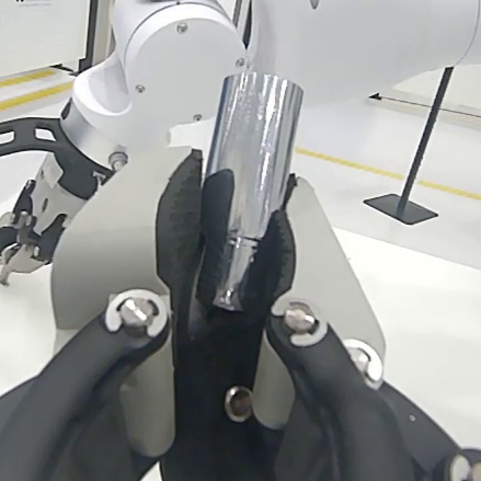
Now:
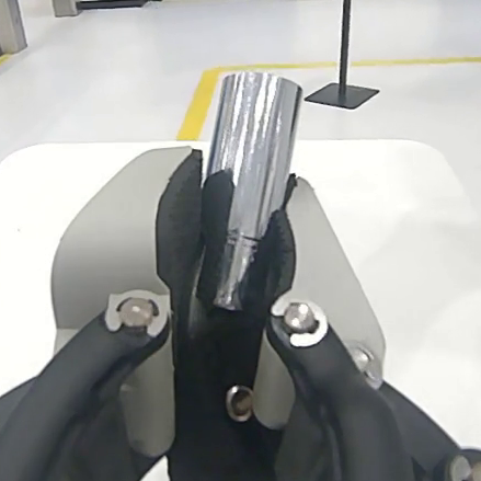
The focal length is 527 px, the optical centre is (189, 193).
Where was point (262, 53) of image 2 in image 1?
[331, 145]
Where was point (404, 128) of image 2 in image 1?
[457, 257]
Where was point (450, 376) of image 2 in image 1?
out of view
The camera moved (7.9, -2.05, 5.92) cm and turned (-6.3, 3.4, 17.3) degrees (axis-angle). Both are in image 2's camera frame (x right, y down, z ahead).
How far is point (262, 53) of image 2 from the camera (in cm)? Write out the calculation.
Match in image 1: (331, 145)
Lens distortion: small
With the camera's turn undone = (331, 145) rotated by (6.3, -3.4, -17.3) degrees = (271, 52)
Parallax in x = 271 - 262 = 9 px, too small to triangulate
Depth ≈ 337.2 cm
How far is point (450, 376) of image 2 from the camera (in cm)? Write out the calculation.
Match in image 1: out of view, so can't triangulate
Depth ≈ 37.5 cm
